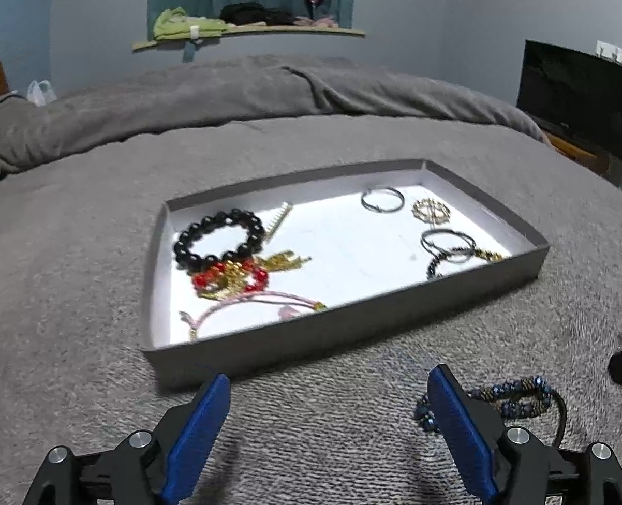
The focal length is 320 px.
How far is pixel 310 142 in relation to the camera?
1.710ft

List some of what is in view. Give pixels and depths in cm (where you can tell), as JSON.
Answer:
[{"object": "blue beaded bracelet", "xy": [522, 397]}, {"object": "grey tray", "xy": [330, 330], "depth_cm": 16.3}, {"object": "dark screen", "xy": [577, 97]}, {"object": "grey blanket", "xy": [330, 468], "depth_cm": 11.5}, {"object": "pink cord", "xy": [252, 307]}, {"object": "black bead bracelet", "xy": [220, 237]}]

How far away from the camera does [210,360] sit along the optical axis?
5.84 inches

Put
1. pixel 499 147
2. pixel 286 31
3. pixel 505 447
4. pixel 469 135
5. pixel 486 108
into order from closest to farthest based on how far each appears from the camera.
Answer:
1. pixel 505 447
2. pixel 499 147
3. pixel 469 135
4. pixel 486 108
5. pixel 286 31

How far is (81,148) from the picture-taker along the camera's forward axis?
2.039ft

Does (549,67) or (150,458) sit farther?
(549,67)

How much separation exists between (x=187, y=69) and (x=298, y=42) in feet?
4.169

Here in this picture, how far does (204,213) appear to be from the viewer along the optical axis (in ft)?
0.983

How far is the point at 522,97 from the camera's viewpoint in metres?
1.345

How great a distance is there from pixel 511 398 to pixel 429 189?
0.886 ft

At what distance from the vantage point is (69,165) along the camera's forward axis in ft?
1.789

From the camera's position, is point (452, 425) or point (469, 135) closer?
point (452, 425)

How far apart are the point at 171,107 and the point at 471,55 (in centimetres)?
219.3

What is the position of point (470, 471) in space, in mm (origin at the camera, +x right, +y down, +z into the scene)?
(41, 56, 61)

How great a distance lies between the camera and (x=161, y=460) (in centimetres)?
6.3

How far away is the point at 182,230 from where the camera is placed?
0.295 metres

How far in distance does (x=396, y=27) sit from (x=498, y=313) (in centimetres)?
260.3

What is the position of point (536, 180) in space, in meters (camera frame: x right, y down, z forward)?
(0.373, -0.135, 0.431)
